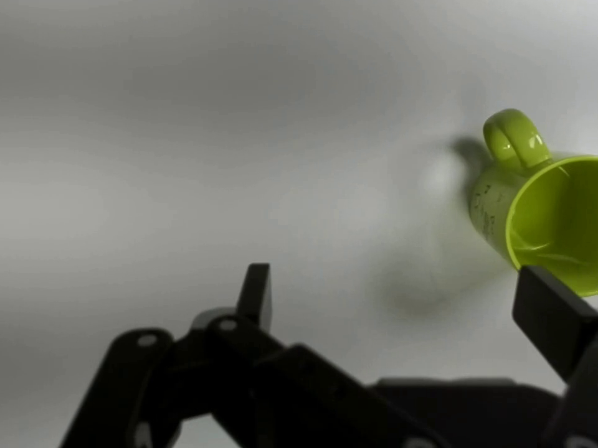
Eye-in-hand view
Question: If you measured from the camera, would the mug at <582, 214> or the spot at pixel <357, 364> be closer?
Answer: The mug at <582, 214>, I think.

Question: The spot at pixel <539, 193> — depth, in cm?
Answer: 33.5 cm from the camera.

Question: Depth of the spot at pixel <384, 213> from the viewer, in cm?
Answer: Somewhere near 37.3 cm.

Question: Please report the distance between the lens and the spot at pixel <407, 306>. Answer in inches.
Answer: The depth is 15.3 in.

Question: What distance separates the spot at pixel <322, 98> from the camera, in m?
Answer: Depth: 0.359 m.

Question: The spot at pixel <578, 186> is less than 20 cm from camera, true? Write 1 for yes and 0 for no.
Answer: 0

